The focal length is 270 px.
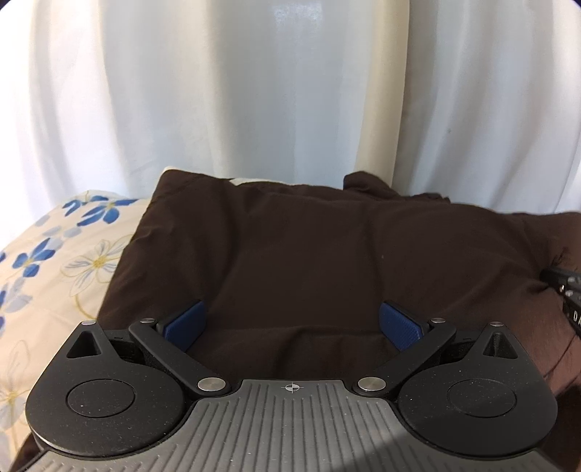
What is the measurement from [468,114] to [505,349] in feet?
1.298

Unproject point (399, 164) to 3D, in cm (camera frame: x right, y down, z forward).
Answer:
(16.2, -11.8, 38.3)

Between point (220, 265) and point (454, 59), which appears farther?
point (454, 59)

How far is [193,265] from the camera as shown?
0.173 m

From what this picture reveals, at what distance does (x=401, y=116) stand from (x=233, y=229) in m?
0.291

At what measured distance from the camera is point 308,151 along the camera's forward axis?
404 millimetres

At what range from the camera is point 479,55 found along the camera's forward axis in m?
0.257

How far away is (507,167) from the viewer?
349 mm

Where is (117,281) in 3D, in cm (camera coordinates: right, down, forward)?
(-11.5, 2.6, 14.7)

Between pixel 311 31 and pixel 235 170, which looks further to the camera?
pixel 235 170

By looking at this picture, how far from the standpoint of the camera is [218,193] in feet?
0.749

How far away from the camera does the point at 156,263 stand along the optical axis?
0.166m

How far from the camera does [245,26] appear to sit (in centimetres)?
28.2

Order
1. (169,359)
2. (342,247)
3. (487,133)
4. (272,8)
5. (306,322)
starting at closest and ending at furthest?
(169,359)
(306,322)
(342,247)
(272,8)
(487,133)

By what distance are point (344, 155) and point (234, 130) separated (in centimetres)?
17.3

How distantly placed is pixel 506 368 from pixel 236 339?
12.5 centimetres

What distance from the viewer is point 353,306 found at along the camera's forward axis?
0.160 meters

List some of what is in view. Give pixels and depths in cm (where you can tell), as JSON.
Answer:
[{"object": "floral sheet", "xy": [55, 261]}, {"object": "large dark brown garment", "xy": [309, 254], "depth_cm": 19.4}]
